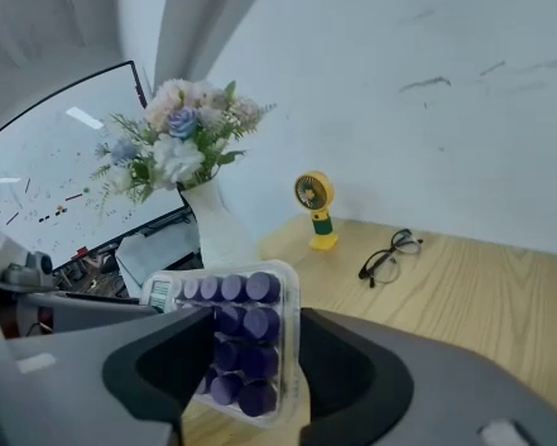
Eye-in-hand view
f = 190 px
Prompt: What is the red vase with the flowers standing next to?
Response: The vase is white, not red; it stands by the wall.

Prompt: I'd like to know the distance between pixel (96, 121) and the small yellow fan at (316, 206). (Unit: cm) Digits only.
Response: 108.1

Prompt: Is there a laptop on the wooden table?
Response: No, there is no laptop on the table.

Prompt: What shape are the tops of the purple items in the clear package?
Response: Round

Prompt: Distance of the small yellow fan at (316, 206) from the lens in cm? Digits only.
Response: 35.5

